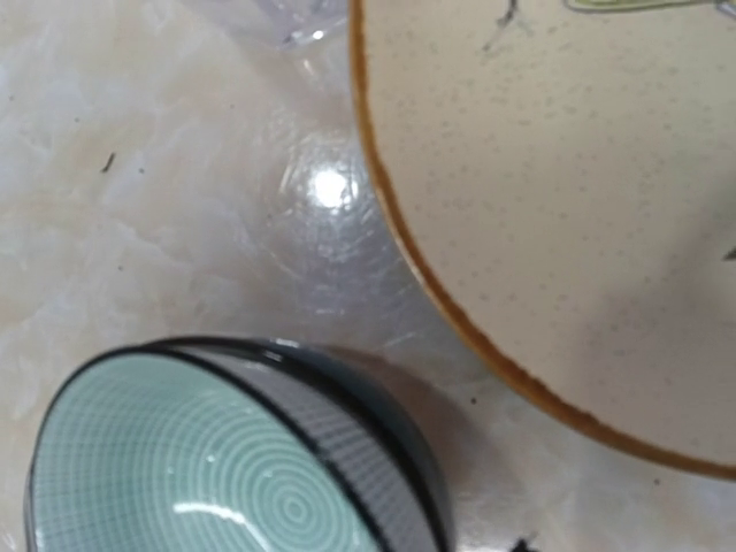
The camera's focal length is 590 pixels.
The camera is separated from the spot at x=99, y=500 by 14.4 cm.
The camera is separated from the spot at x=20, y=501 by 21.0 cm.
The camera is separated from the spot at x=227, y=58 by 19.2 cm.
